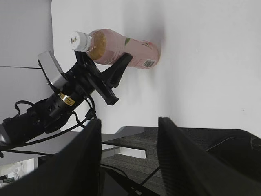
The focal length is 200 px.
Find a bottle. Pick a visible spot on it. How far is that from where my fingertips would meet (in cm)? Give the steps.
Where the fingertips would meet: pixel (129, 132), depth ≈ 12.1 cm
Bottle: pixel (122, 48), depth ≈ 37.1 cm
Ahead = object depth - fingertip depth = 37.1 - 12.1 = 25.0 cm
Right of the fingertips ≈ -1.5 cm
Down from the fingertips ≈ -10.4 cm
Distance = √(ahead² + right² + down²) = √(25.0² + (-1.5)² + (-10.4)²) = 27.1 cm
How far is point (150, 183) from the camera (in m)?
1.411
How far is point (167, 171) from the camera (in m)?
0.098
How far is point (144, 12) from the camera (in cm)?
50.7
